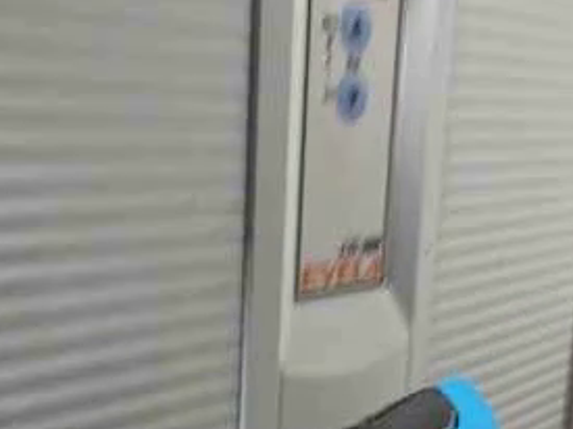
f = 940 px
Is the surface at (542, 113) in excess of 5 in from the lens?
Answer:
yes
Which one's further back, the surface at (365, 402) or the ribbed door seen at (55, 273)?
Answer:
surface at (365, 402)
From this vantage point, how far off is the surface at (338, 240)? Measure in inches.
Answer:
8.9
